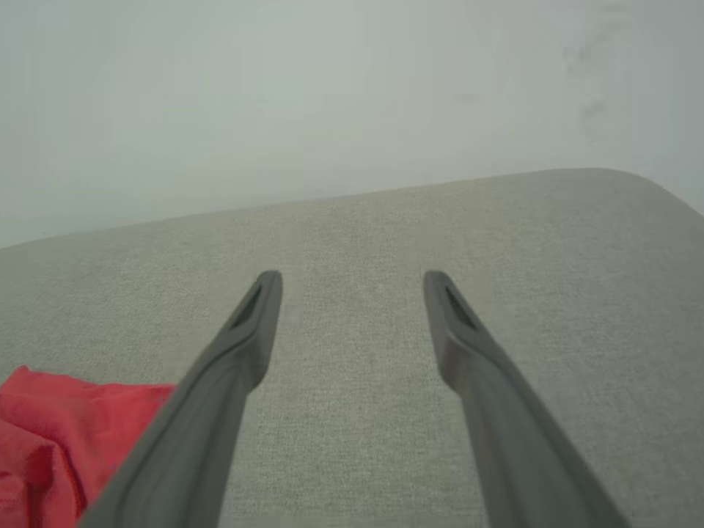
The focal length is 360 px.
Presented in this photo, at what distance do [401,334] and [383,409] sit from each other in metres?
0.06

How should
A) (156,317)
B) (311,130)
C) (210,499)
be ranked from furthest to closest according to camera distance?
(311,130), (156,317), (210,499)

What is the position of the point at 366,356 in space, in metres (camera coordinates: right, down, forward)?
(0.011, 0.070, 0.272)

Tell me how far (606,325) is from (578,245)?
0.10 meters

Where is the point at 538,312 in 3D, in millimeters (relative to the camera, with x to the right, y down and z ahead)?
(146, 38, 282)

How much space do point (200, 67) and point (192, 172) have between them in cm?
19.0

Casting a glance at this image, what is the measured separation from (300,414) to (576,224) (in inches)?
12.58

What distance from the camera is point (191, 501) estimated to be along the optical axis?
5.4cm

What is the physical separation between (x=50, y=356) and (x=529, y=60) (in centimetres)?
70.0

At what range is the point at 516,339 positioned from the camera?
10.44 inches

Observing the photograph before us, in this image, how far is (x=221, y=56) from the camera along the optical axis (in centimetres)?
55.1

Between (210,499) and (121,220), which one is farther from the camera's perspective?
(121,220)

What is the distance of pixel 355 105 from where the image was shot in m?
0.58

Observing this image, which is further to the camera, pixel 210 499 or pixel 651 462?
pixel 651 462

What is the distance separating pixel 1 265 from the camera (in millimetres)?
521

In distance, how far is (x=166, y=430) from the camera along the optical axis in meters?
0.06

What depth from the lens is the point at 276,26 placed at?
0.52m

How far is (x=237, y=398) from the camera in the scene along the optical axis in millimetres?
73

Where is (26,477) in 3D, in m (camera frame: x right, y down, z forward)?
(-0.190, 0.126, 0.200)

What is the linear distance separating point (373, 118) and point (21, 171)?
0.72 m

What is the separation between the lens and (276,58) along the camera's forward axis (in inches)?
21.55

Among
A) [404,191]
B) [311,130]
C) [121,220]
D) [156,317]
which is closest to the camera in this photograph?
[156,317]

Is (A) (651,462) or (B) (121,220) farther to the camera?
(B) (121,220)
